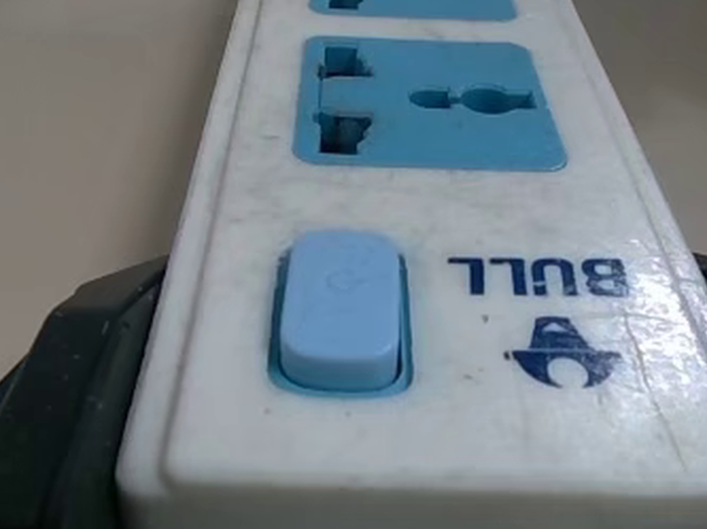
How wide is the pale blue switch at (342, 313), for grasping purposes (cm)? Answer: Just about 1.1 centimetres.
